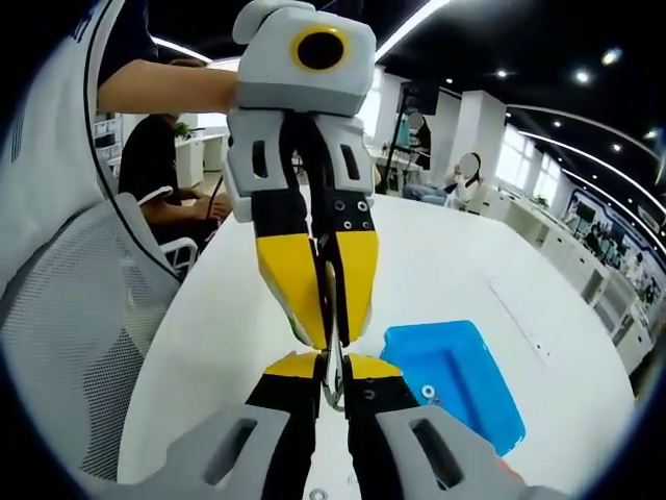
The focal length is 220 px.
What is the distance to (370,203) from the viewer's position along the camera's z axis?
0.365 feet

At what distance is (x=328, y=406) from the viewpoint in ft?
0.58

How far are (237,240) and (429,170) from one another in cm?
253.7

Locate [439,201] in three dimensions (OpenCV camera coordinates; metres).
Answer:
(1.045, -0.535, 1.980)

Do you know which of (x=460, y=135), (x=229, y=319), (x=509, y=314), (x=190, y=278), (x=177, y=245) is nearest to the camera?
(x=229, y=319)

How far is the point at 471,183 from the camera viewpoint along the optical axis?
72.19 inches

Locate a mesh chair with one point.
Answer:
(63, 344)

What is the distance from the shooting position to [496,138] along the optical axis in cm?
293.0

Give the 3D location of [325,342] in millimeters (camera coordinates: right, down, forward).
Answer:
(-4, 35, 84)

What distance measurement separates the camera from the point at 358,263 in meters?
0.09

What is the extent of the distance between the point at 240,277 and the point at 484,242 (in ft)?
2.26

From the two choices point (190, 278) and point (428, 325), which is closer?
point (428, 325)

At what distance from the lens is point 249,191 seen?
0.09 metres

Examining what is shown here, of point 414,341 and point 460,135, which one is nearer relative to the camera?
point 414,341

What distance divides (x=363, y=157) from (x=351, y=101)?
0.04m

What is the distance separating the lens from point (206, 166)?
338.4cm

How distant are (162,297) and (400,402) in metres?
0.33

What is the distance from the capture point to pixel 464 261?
18.05 inches
